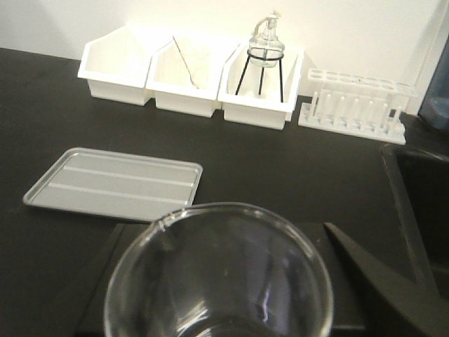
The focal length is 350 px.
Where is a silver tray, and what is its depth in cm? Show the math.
Position in the image: (91, 182)
Edges: (43, 175), (193, 195)
Span in the image = sqrt((193 - 43)^2 + (195 - 175)^2) = 151 px
Real span: about 23.3 cm
Depth = focal length * real span / span in the image = 350 * 23.3 / 151 = 54.0 cm
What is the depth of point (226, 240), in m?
0.109
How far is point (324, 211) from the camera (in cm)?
53.2
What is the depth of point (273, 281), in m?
0.106
